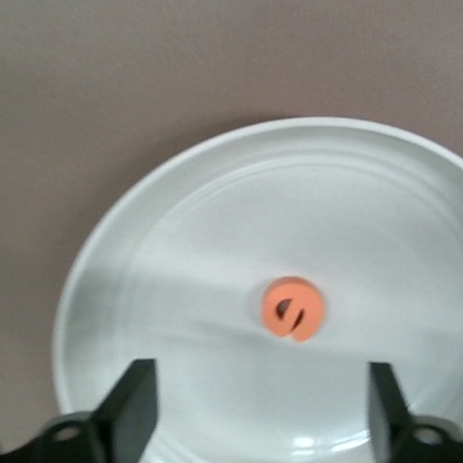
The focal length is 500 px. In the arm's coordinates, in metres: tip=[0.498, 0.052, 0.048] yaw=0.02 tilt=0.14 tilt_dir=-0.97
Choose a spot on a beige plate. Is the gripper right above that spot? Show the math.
Beige plate: pixel (423, 228)
Going straight down, the gripper lands at: (262, 321)
Gap right in the picture ≈ 0.067 m
Gap up in the picture ≈ 0.039 m
Picture right, in the arm's axes = (cos(yaw), sin(yaw)) = (cos(0.02), sin(0.02)) = (1.000, 0.020)
Picture up, in the arm's axes = (-sin(yaw), cos(yaw)) = (-0.020, 1.000)
Move = gap right · picture right + gap up · picture up = 0.067 · (1.000, 0.020) + 0.039 · (-0.020, 1.000) = (0.066, 0.040) m
Target = tip + move = (0.498, 0.052) + (0.066, 0.040) = (0.564, 0.092) m
Length of the move = √(0.066² + 0.040²) = 0.077 m
Lined up (within 0.02 m)? 0.077 ≥ 0.02, so no
